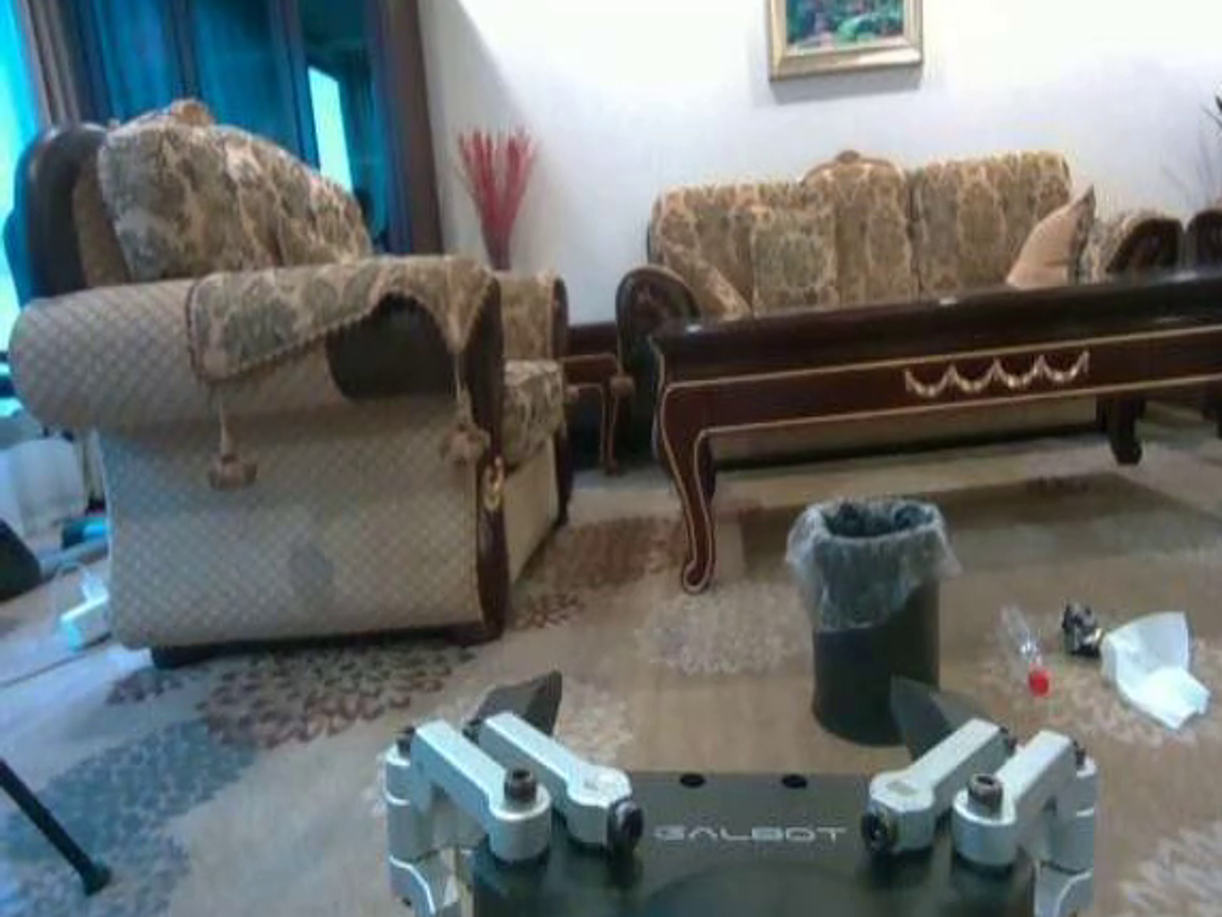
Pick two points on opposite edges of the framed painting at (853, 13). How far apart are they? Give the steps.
True span: about 77.4 cm
Edge pixels: (768, 13), (921, 13)
Span in the image = 921 - 768 = 153 px
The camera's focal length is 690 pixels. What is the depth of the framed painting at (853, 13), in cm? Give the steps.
Depth = focal length * true span / span in the image = 690 * 77.4 / 153 = 349.1 cm
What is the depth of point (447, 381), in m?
1.428
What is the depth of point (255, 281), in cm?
141.0
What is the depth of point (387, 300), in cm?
134.5
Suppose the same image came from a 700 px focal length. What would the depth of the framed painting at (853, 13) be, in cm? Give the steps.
Depth = focal length * true span / span in the image = 700 * 77.4 / 153 = 354.1 cm
